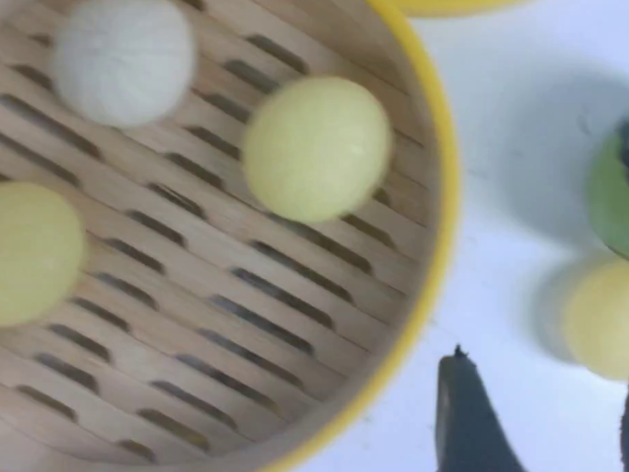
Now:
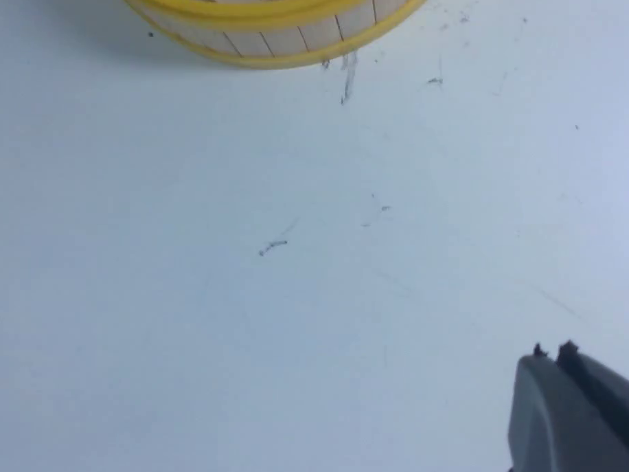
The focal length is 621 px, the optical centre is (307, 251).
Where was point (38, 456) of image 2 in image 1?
out of view
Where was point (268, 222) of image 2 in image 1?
out of view
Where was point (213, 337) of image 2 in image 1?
out of view
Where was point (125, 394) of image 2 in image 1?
out of view
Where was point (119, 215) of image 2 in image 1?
out of view
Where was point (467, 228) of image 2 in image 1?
out of view
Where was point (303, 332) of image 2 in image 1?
out of view
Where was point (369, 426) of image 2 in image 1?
out of view
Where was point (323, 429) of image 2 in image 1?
out of view
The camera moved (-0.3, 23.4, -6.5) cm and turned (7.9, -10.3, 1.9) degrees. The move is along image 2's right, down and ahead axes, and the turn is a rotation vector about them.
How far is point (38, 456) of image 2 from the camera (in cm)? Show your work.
Same point in image 1: out of view, so can't triangulate
Estimated depth ≈ 35.6 cm
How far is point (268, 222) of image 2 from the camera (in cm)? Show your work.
Same point in image 1: out of view, so can't triangulate
Estimated depth ≈ 33.8 cm
